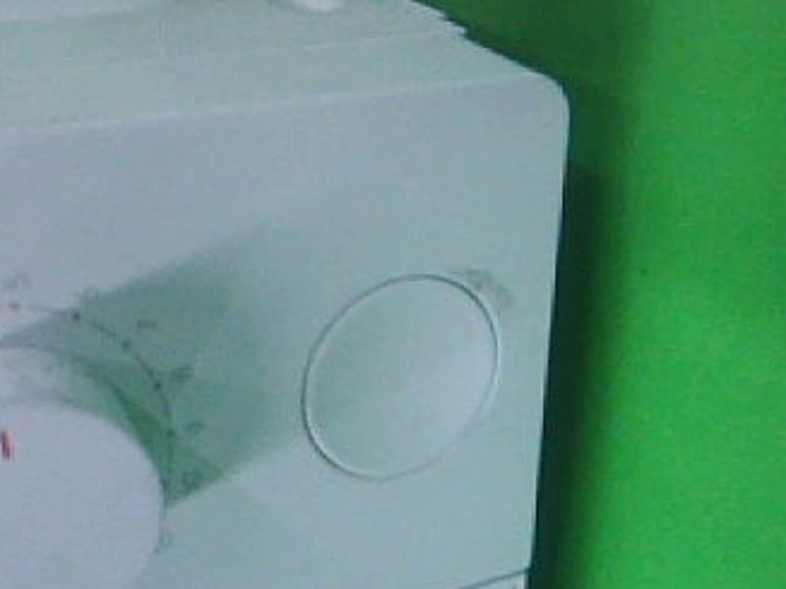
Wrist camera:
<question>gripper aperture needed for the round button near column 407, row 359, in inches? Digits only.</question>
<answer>1.3</answer>
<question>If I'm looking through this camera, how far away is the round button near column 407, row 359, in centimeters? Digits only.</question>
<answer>18.5</answer>
